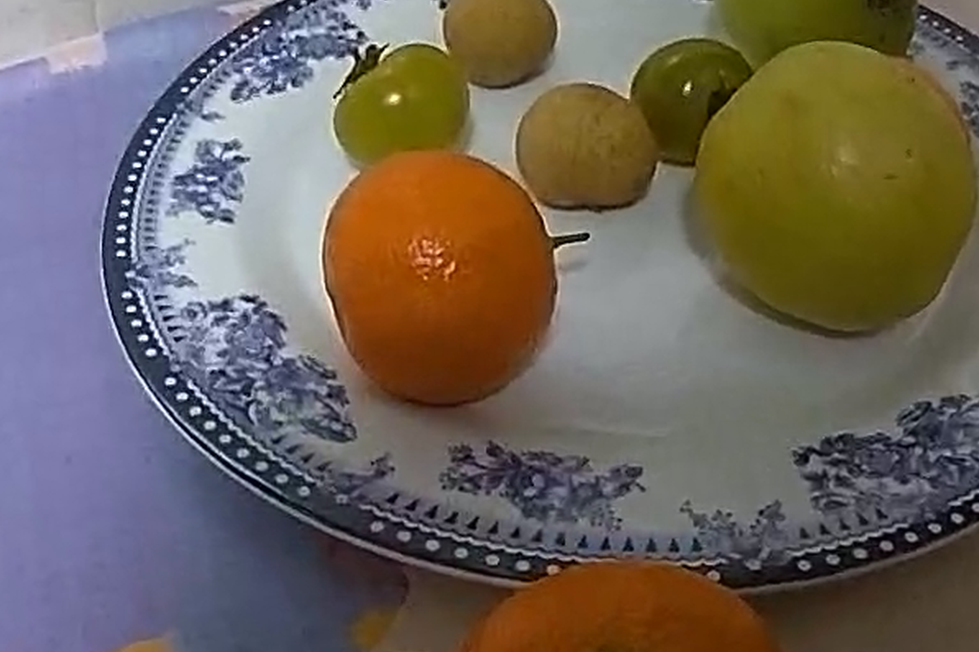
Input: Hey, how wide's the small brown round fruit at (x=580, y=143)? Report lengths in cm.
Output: 2.8
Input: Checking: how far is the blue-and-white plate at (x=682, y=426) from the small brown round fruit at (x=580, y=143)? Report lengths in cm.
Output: 6.5
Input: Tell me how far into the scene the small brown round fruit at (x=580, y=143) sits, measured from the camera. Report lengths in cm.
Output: 19.3
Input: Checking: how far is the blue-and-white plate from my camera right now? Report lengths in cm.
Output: 16.4
